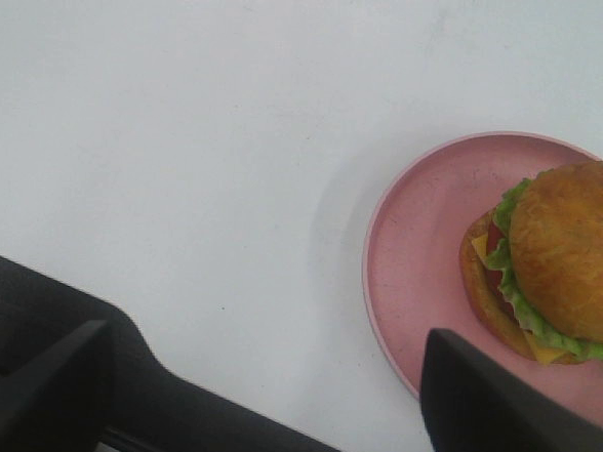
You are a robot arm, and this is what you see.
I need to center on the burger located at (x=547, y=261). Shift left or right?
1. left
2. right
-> 2
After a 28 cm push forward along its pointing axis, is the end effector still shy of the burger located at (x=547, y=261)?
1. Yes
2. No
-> 2
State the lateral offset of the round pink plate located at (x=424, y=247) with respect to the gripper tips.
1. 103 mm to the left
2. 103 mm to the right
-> 2
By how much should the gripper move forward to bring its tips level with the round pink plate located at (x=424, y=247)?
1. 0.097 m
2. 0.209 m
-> 2
